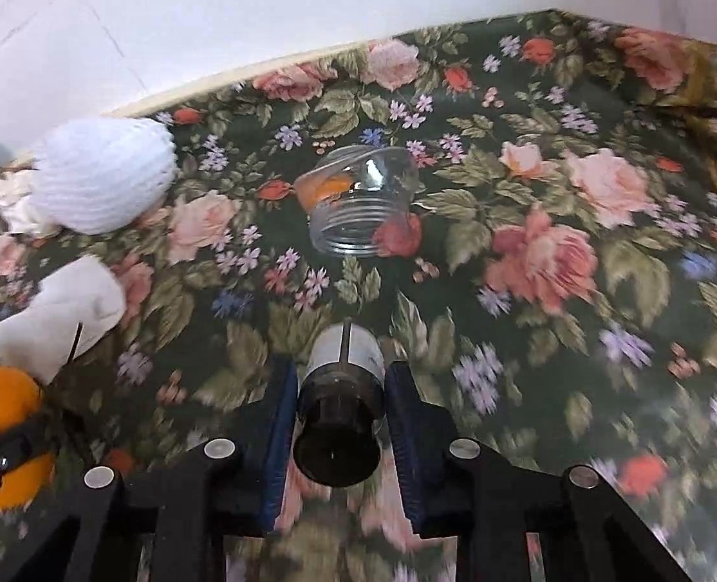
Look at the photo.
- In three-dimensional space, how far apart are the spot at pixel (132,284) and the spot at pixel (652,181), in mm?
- Approximately 321 mm
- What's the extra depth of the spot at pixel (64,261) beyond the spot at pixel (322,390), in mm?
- Approximately 149 mm
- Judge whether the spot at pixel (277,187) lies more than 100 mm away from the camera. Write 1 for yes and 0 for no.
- 1
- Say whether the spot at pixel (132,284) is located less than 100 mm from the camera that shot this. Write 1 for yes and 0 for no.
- 0
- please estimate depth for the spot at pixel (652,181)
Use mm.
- Approximately 176 mm
